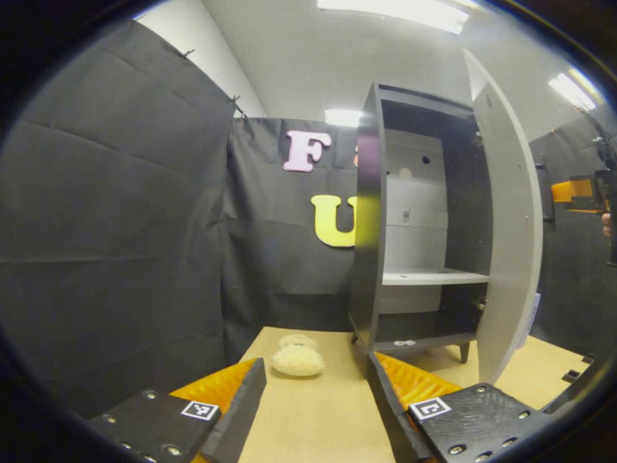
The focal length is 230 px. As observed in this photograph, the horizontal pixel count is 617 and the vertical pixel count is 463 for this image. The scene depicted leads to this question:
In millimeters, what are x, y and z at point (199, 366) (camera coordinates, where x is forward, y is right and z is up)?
(808, -526, -731)

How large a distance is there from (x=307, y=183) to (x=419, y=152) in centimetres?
67.6

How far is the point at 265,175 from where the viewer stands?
129.2 cm

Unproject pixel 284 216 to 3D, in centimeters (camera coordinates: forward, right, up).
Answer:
(121.7, -12.8, 9.1)

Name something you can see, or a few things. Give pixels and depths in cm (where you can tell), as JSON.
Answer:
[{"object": "cream plush toy", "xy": [297, 359], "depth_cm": 54.7}, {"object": "pale door", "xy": [510, 223]}, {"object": "pale wooden tabletop", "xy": [317, 428]}, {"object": "tall dark cabinet", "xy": [368, 216], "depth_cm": 69.2}]

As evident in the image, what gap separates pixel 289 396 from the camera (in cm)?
43.9

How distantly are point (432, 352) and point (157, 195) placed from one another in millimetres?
1289

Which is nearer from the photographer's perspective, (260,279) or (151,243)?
(151,243)

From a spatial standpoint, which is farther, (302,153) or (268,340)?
(302,153)

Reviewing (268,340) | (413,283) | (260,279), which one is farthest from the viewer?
(260,279)

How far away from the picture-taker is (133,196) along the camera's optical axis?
0.624 metres

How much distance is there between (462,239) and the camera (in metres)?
0.718

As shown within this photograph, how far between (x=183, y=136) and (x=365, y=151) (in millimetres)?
824

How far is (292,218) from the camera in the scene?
1.219 m

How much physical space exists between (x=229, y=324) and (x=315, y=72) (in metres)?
3.043

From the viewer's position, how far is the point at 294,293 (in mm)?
1107

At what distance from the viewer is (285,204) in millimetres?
1245

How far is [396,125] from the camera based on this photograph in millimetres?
812
